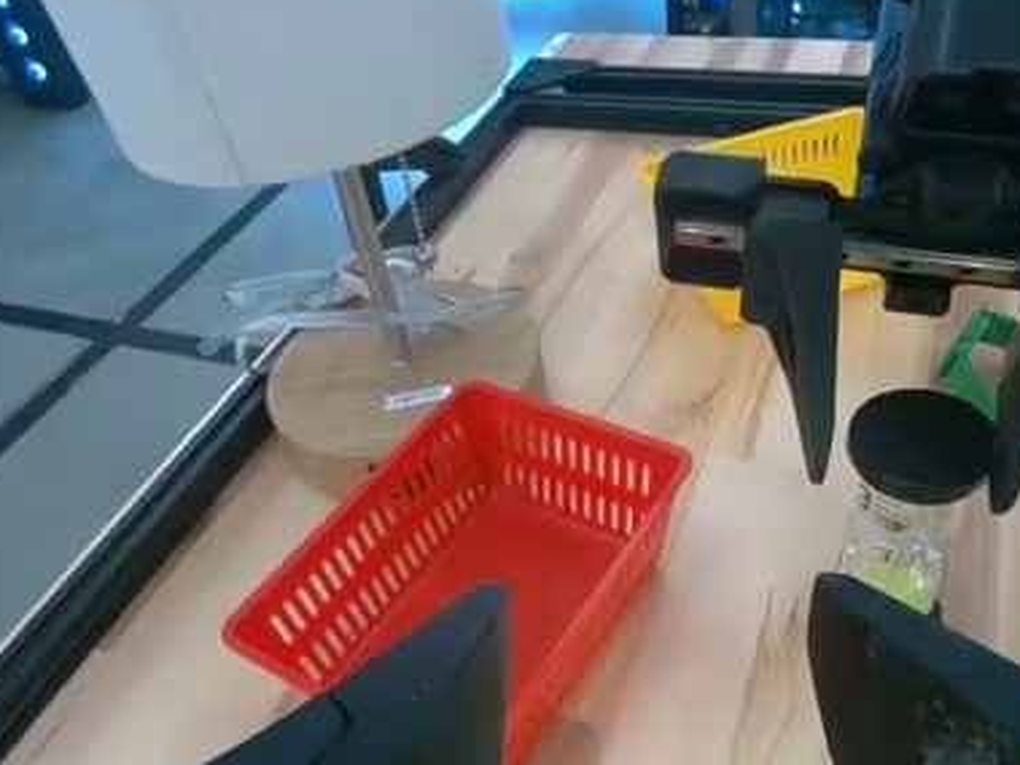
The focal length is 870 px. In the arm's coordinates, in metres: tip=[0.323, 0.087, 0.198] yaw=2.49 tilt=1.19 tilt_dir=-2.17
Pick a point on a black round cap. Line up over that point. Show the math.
Black round cap: pixel (924, 451)
Spot straight below the gripper: below the image
Error right in the image ≈ 0.082 m
Error up in the image ≈ 0.135 m
Image right, in the arm's axes = (cos(yaw), sin(yaw)) = (cos(2.49), sin(2.49)) = (-0.795, 0.606)
Image up, in the arm's axes = (-sin(yaw), cos(yaw)) = (-0.606, -0.795)
Move = error right × image right + error up × image up = 0.082 × (-0.795, 0.606) + 0.135 × (-0.606, -0.795) = (-0.147, -0.058) m
Goal = tip + move = (0.323, 0.087) + (-0.147, -0.058) = (0.176, 0.029) m
Distance to move = √((-0.147)² + (-0.058)²) = 0.158 m
Lined up before moving (within 0.02 m)? 0.158 ≥ 0.02, so no
